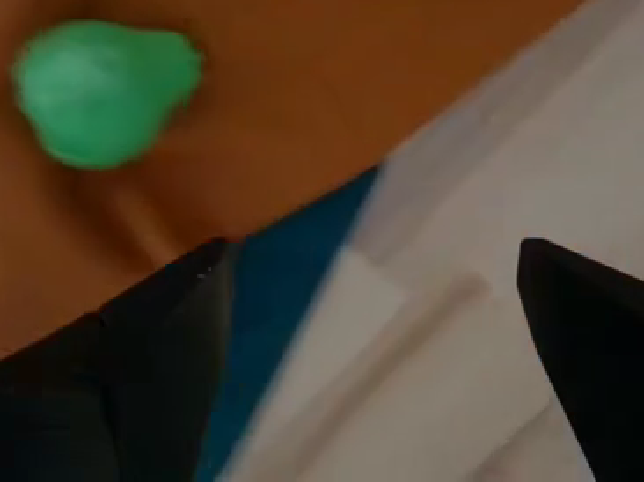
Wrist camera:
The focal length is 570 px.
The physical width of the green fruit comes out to 5.5 centimetres.
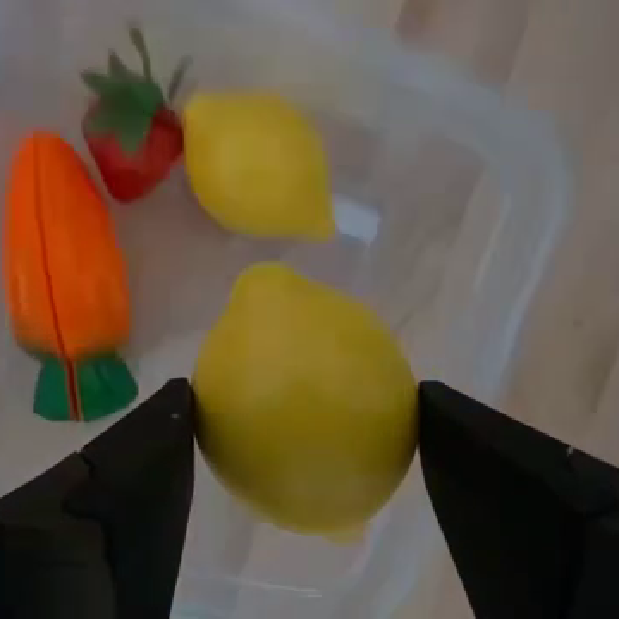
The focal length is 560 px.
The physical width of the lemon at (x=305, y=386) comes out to 4.2 centimetres.
